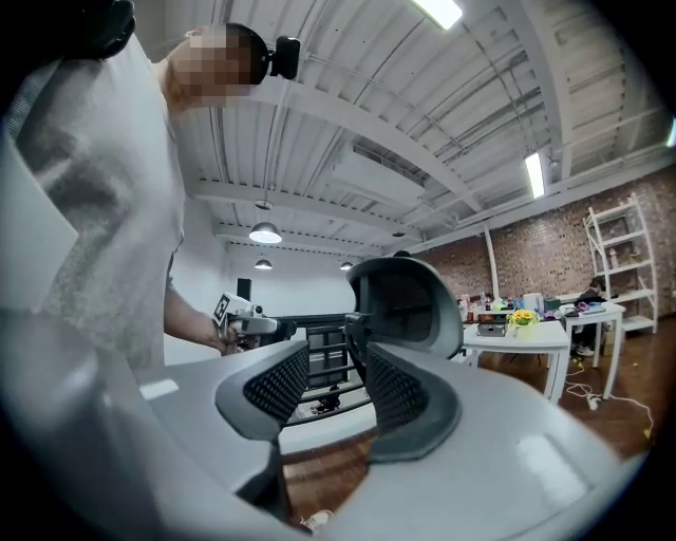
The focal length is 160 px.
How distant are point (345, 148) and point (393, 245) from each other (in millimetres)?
4299

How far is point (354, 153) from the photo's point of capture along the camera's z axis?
164.4cm

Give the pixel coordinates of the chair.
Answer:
(408, 301)

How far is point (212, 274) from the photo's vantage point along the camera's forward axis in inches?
154.06

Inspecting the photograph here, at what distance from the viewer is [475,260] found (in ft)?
9.97

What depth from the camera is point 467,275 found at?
3214 millimetres

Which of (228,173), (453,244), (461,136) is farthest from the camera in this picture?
(453,244)

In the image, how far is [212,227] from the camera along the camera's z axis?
3.46 meters

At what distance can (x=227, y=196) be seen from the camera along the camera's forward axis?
7.591 feet

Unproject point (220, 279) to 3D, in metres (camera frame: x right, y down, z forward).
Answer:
(-3.953, 0.440, 4.609)

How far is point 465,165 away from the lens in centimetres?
188.1

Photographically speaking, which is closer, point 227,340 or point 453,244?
point 227,340

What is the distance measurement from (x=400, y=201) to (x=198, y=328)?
9.704 feet

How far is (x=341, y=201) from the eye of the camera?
10.266 feet

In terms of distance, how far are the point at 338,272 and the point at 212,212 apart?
4.70 meters

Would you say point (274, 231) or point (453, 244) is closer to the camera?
point (274, 231)

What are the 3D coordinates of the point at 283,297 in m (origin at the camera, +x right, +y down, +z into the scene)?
(-1.955, 1.102, 5.425)

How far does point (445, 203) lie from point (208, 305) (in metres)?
6.31
